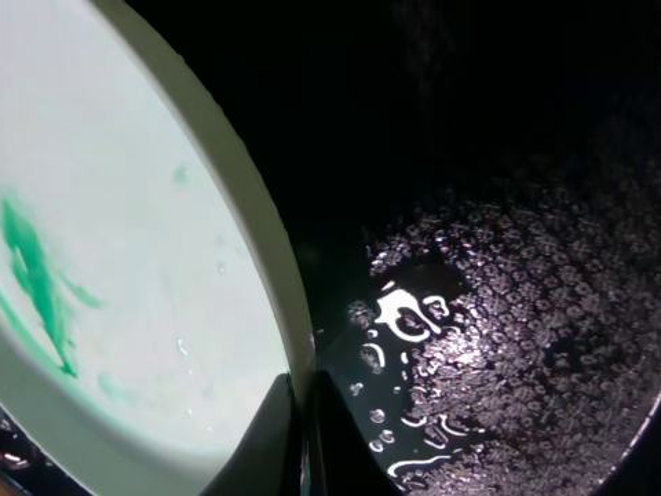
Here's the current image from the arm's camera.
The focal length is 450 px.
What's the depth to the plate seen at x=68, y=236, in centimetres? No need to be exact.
13 cm
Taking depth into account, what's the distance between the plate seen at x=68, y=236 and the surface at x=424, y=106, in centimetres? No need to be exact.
11 cm
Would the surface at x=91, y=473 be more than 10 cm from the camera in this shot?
yes
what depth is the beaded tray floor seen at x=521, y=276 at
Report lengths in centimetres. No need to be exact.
11 cm
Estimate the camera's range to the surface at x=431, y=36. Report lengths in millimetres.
92 mm
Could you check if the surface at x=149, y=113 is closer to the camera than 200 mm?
yes
